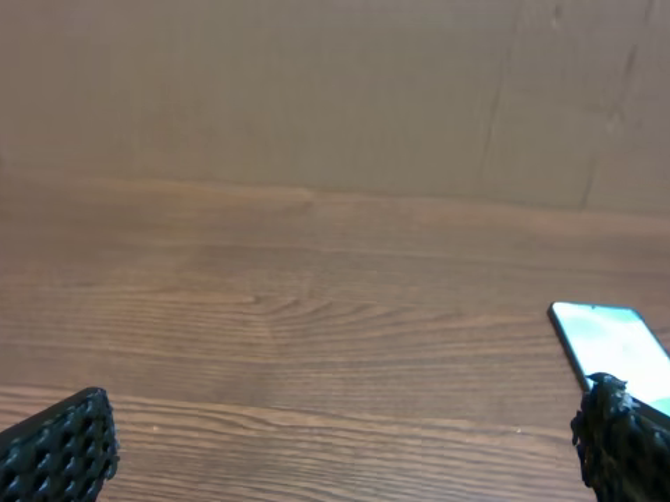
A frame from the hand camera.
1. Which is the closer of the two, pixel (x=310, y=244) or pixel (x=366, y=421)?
pixel (x=366, y=421)
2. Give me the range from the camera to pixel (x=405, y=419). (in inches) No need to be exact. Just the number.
12
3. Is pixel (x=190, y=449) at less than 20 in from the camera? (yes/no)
yes
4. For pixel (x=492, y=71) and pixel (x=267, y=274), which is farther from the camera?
pixel (x=492, y=71)
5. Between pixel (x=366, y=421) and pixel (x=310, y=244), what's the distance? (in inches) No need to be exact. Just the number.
9
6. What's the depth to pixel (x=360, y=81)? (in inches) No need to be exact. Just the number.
22
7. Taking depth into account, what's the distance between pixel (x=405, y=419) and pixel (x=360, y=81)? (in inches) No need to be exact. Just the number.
16
